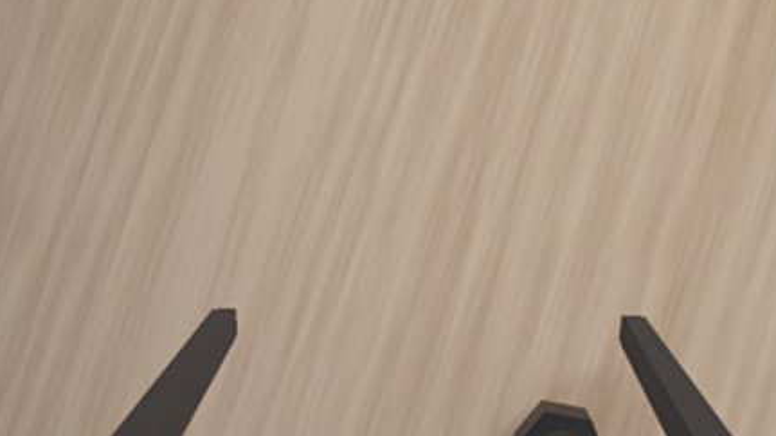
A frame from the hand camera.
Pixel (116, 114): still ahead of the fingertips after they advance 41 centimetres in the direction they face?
nope

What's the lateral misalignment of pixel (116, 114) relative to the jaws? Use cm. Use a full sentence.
The horizontal offset in the image from the tool tip to pixel (116, 114) is 17.1 centimetres to the left.

